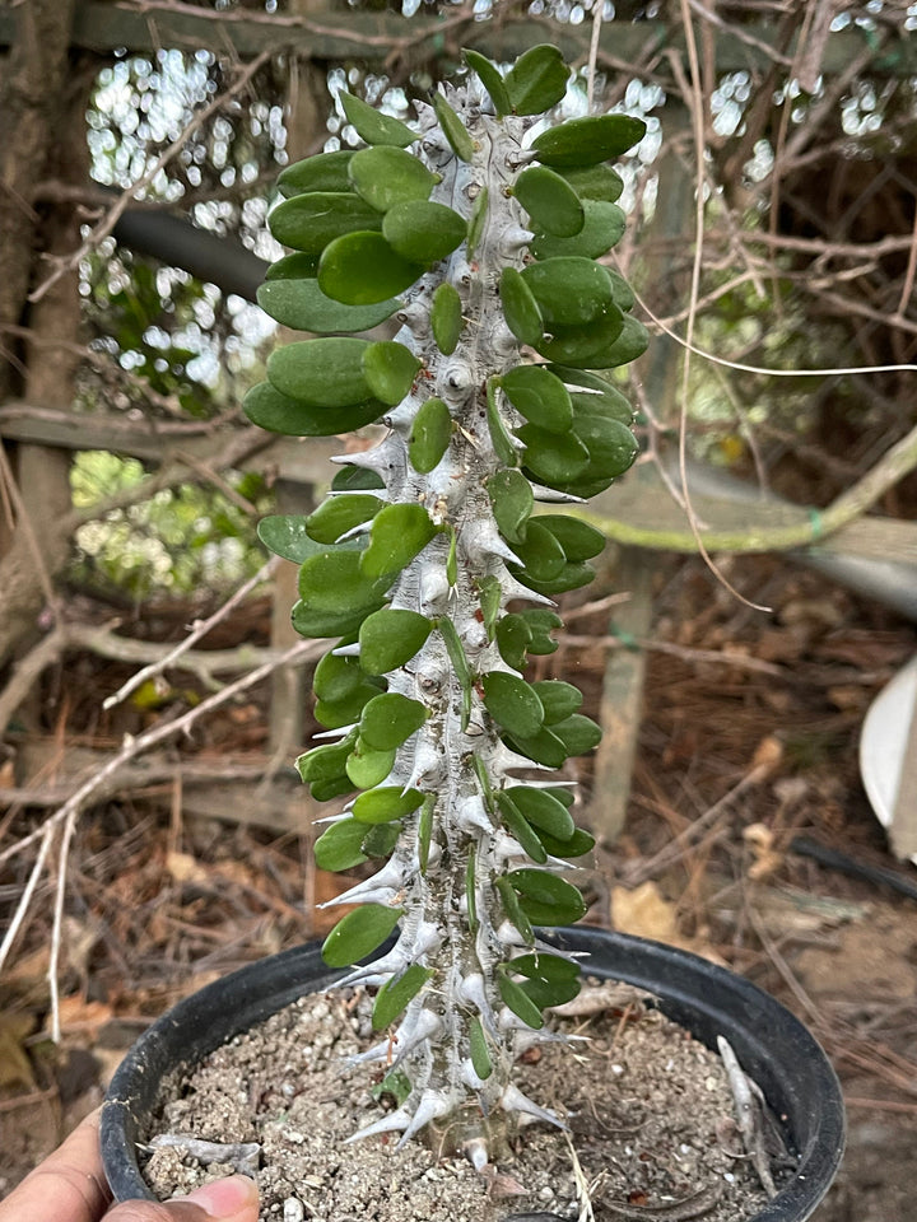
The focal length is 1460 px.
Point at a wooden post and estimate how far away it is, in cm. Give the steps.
Pixel: (629, 556)
Edges: (609, 842), (685, 113)
Size in the image = √((685 − 609)² + (842 − 113)²) = 733 px
Real size ≈ 62.7 cm
Distance = focal length × real size ÷ size in the image = 1460 × 62.7 ÷ 733 = 124.9 cm
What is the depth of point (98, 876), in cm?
129.3
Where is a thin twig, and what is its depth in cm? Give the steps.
Pixel: (149, 176)
Edges: (32, 301), (266, 51)
Size in the image = √((266 − 32)² + (301 − 51)²) = 342 px
Real size ≈ 22.8 cm
Distance = focal length × real size ÷ size in the image = 1460 × 22.8 ÷ 342 = 97.3 cm
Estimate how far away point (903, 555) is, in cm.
115.4
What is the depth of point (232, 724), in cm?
150.3
